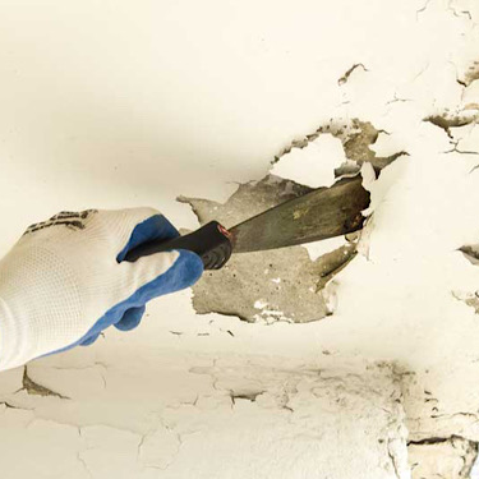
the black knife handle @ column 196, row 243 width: 3.0 cm
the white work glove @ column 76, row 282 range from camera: 88.3 cm
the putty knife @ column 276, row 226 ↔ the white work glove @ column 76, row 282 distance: 19.4 cm
